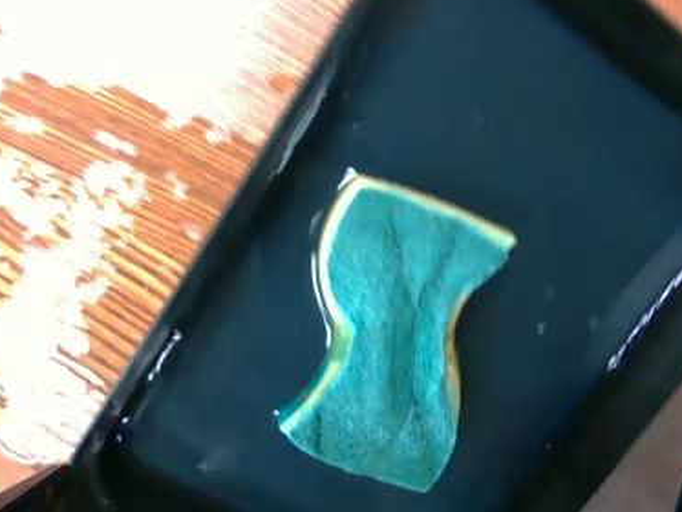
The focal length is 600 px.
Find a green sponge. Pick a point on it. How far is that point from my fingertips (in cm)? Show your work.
Where the fingertips would meet: pixel (377, 496), depth ≈ 9.5 cm
Green sponge: pixel (408, 251), depth ≈ 22.1 cm
Forward = object depth − fingertip depth = 22.1 − 9.5 = 12.6 cm
Right of the fingertips ≈ 1.0 cm
Down from the fingertips ≈ -4.7 cm
Distance = √(forward² + right² + down²) = √(12.6² + 1.0² + (-4.7)²) = 13.5 cm
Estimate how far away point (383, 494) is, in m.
0.275
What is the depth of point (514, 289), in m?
0.256
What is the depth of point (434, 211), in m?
0.218
